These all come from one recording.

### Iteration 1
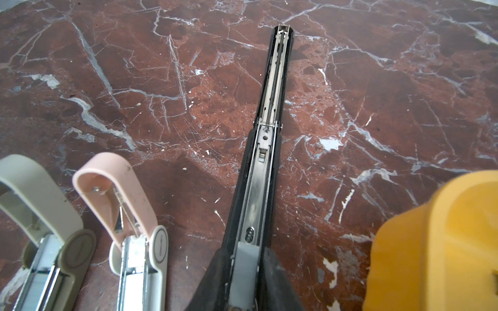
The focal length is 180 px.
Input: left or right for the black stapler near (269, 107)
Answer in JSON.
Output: {"value": "right"}

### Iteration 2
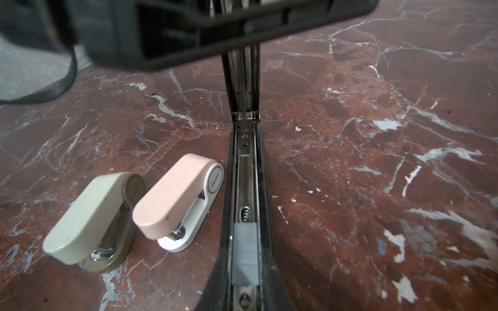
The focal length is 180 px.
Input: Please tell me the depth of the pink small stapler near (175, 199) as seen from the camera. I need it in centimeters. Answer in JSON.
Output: {"value_cm": 10.6}
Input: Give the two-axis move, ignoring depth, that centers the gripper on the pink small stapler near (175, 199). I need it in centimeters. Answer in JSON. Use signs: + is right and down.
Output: {"right_cm": -3.9, "down_cm": -1.8}
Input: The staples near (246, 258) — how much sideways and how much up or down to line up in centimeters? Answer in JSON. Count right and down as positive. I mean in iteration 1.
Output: {"right_cm": 0.4, "down_cm": 0.6}
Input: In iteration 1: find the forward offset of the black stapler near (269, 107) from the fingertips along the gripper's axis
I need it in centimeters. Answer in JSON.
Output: {"value_cm": 9.9}
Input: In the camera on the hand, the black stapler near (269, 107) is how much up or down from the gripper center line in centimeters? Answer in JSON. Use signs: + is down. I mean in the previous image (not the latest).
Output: {"down_cm": -5.3}
